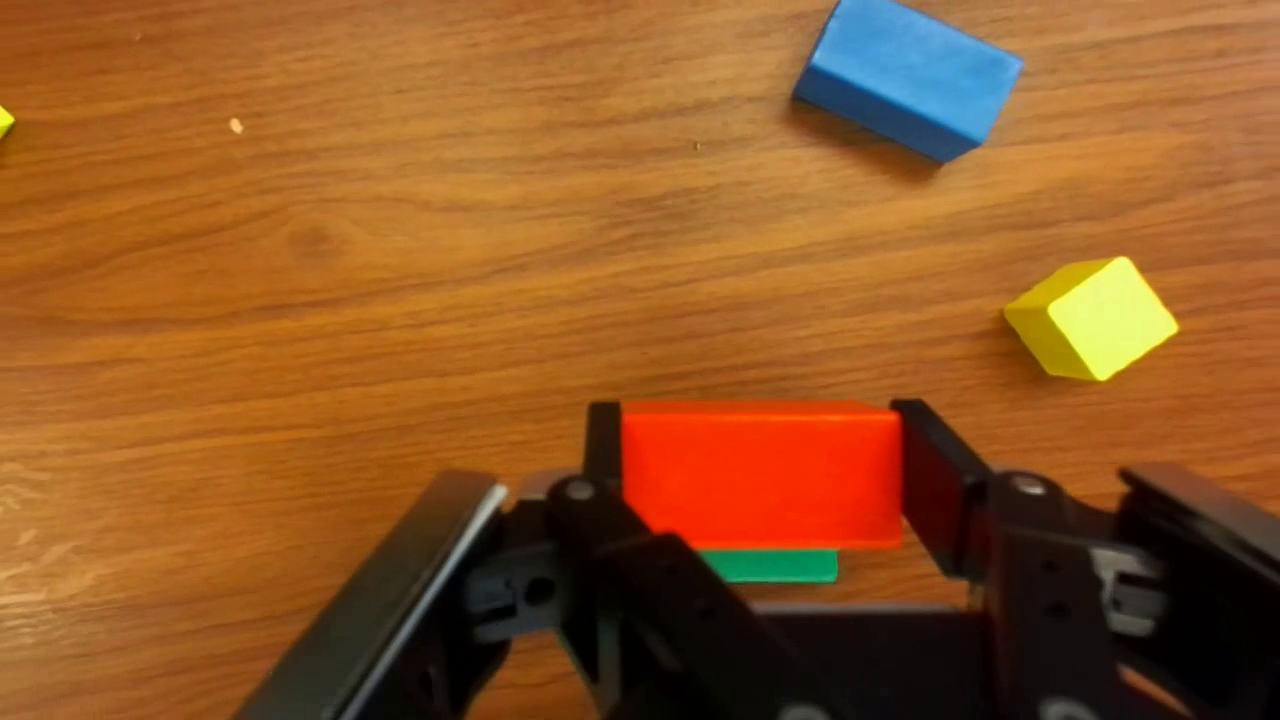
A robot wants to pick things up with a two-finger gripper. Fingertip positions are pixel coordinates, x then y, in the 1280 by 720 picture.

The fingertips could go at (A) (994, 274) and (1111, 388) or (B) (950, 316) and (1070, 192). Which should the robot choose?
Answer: A

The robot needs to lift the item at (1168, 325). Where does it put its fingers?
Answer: [[993, 264], [1148, 366]]

